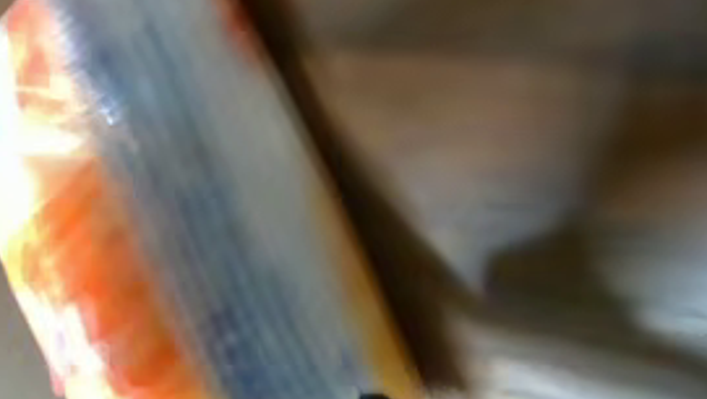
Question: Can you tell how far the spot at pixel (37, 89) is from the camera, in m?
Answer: Roughly 0.092 meters

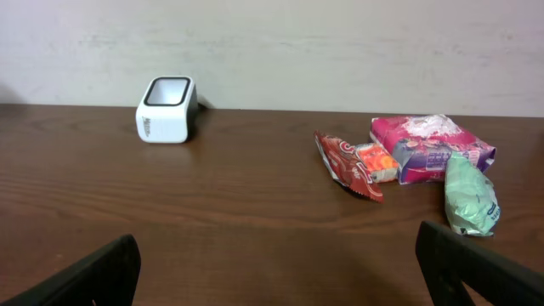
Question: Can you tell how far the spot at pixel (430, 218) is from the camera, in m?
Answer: Roughly 0.336 meters

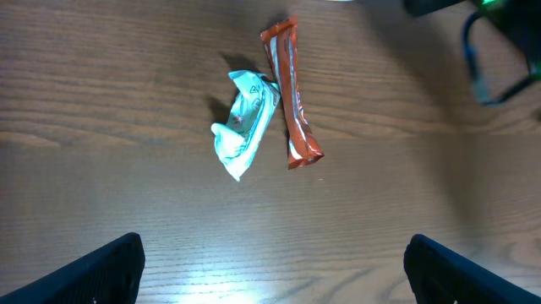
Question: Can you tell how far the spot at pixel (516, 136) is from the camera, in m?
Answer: Roughly 0.457 meters

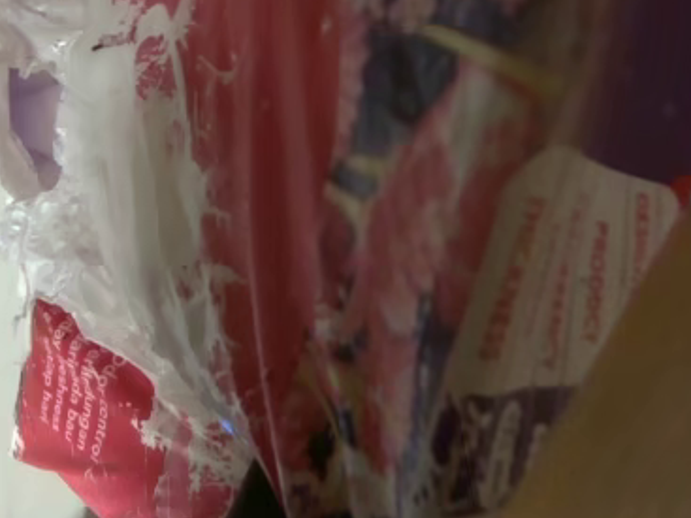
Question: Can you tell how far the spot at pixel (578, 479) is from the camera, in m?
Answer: Roughly 0.187 meters

